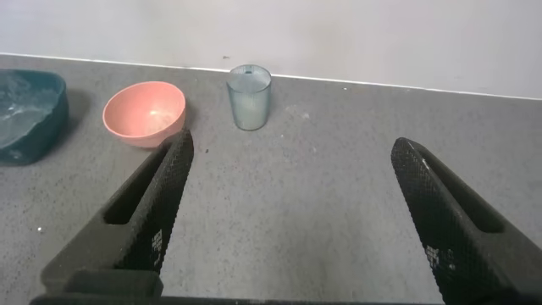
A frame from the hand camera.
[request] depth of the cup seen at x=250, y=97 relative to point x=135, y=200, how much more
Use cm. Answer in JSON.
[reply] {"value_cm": 40.8}
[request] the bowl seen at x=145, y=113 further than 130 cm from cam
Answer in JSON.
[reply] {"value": false}
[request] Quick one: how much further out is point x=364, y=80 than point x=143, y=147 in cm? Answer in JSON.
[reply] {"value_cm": 13.5}
